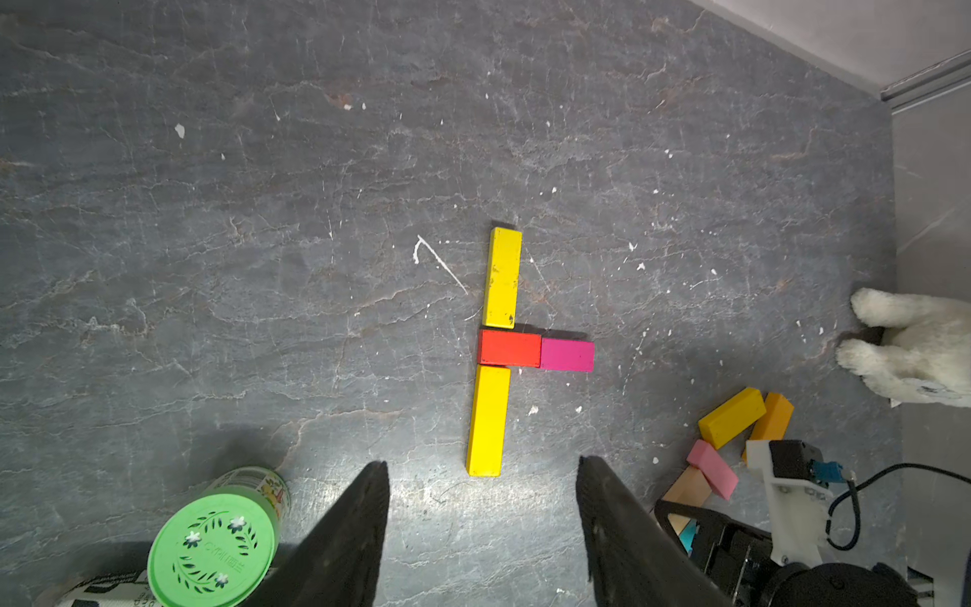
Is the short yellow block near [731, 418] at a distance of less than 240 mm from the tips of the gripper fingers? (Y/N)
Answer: N
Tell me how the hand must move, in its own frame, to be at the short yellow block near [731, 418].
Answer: right 283 mm, then down 208 mm, then forward 223 mm
